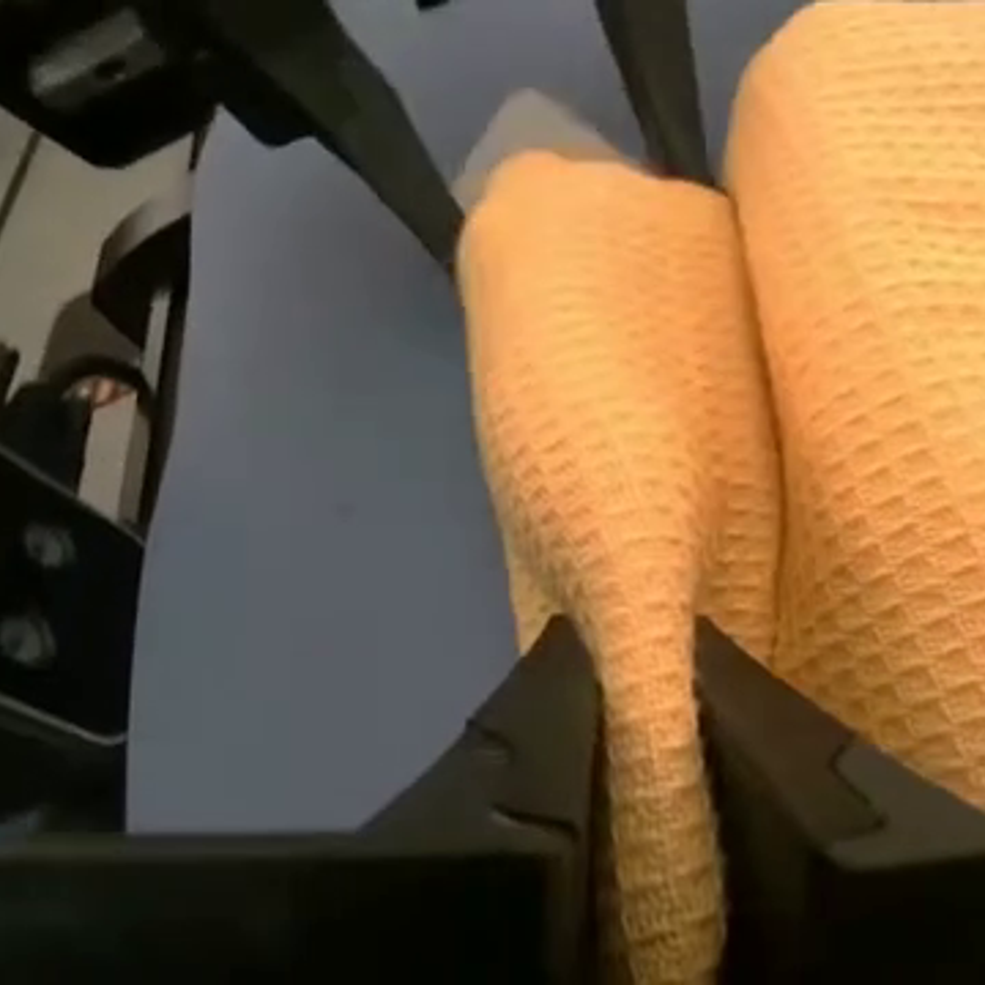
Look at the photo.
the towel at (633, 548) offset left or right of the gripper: left: 0.2 cm
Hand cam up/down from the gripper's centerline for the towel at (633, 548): up
